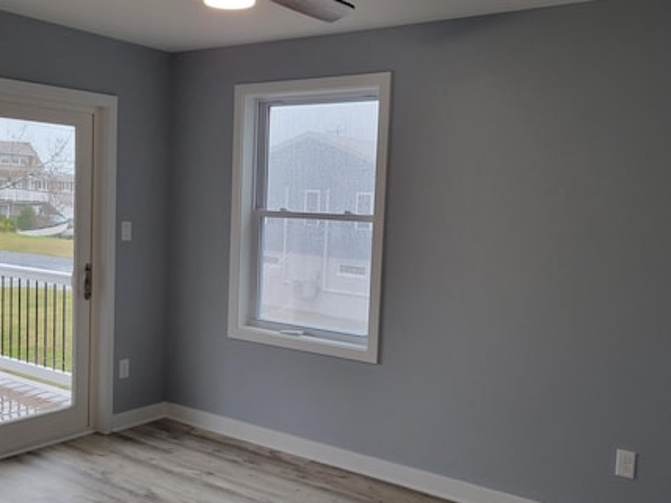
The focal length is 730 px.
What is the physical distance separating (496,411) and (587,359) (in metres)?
0.52

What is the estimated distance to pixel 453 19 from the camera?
3.73 meters

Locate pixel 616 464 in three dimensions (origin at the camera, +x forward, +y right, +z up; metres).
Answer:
(3.38, 1.26, -0.96)

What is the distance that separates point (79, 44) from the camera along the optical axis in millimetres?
4121

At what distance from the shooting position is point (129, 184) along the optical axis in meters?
4.50

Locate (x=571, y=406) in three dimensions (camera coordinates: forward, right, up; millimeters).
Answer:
(3479, 1087, -721)

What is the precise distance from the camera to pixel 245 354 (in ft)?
14.8

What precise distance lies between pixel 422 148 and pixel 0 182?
2.25 meters

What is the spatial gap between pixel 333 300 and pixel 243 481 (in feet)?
3.74

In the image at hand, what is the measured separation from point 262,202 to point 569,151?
6.14 feet

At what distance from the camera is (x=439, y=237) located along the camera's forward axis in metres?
3.81

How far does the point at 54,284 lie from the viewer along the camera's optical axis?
4.22 meters

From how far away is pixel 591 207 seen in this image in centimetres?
342

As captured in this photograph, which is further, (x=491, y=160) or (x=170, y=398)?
(x=170, y=398)

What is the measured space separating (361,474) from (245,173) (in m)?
1.91

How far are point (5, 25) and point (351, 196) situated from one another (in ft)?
6.76

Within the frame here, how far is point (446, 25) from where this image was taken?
3760 millimetres

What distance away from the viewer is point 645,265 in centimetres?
330

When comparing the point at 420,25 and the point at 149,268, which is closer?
the point at 420,25

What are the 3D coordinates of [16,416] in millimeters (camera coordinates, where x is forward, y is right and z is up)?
(4007, -1818, -939)
